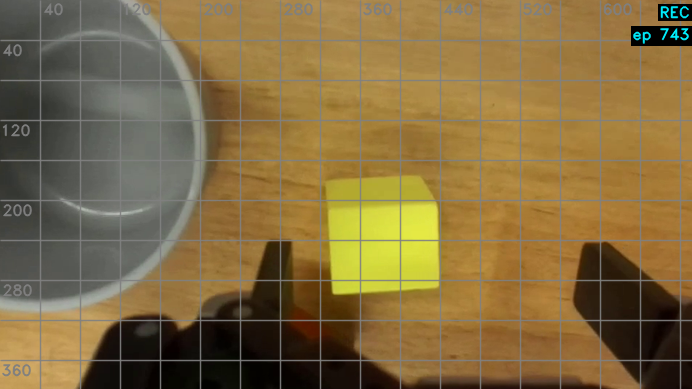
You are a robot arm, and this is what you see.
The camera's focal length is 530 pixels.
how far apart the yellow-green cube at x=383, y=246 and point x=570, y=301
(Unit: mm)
That's roughly 87 mm.
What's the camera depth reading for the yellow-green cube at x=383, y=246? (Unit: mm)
Looks like 163 mm.
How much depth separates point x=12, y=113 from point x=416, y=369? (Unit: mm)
Estimated 32 mm.
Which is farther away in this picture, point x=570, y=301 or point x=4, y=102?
The more distant is point x=570, y=301.
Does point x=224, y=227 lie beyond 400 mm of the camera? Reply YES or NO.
NO
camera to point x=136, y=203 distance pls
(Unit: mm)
It's about 184 mm away.
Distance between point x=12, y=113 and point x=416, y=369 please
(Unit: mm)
~168 mm
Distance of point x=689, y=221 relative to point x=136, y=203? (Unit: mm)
Around 201 mm, point to point.
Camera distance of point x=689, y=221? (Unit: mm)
Maybe 201 mm.
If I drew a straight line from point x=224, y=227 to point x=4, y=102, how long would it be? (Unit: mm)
The distance is about 81 mm.
